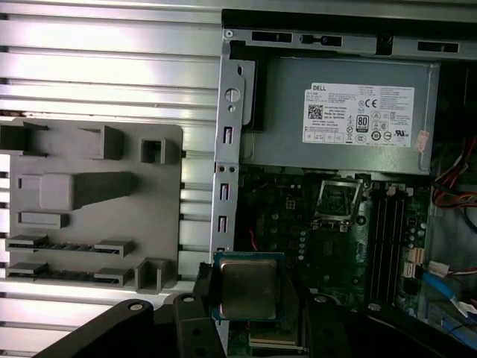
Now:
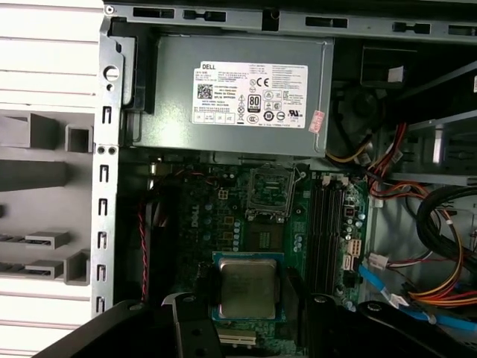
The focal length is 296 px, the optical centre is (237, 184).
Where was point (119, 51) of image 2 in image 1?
[240, 74]
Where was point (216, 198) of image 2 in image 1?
[283, 207]
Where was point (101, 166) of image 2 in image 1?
[222, 185]
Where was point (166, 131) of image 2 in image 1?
[277, 150]
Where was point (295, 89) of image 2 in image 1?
[402, 110]
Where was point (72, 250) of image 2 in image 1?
[137, 258]
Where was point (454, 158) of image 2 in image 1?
out of view
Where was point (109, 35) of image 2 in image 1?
[230, 58]
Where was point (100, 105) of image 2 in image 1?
[222, 126]
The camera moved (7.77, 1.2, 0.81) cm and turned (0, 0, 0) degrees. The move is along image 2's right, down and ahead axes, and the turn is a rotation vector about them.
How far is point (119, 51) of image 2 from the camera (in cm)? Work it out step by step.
Same point in image 1: (240, 74)
Lens distortion: small
With the camera's turn undone = (240, 74) rotated by (0, 0, 0) degrees = (240, 74)
Parallax in x = 240 - 119 = 121 px
Pixels from centre = 240 - 237 = 3 px
Depth = (focal length · move right - pixels from centre · move ahead) / parallax = (296 · 7.77 - 3 · 0.81) / 121 = (2299.92 - 2.43) / 121 = 2297.49 / 121 = 19.0 cm
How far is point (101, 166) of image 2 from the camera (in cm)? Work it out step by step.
Same point in image 1: (222, 185)
Lens distortion: small
With the camera's turn undone = (222, 185) rotated by (0, 0, 0) degrees = (222, 185)
Parallax in x = 222 - 101 = 121 px
Pixels from centre = 222 - 237 = -15 px
Depth = (focal length · move right - pixels from centre · move ahead) / parallax = (296 · 7.77 - (-15) · 0.81) / 121 = (2299.92 - (-12.15)) / 121 = 2312.07 / 121 = 19.1 cm
